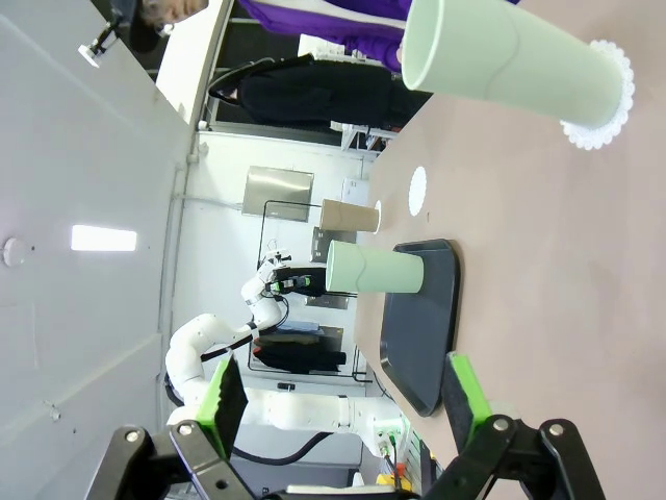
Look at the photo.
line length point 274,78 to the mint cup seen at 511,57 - 2.34 metres.
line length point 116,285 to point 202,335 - 2.37 metres.
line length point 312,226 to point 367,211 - 3.39 metres.
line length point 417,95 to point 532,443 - 2.53 metres.
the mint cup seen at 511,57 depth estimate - 0.19 metres.
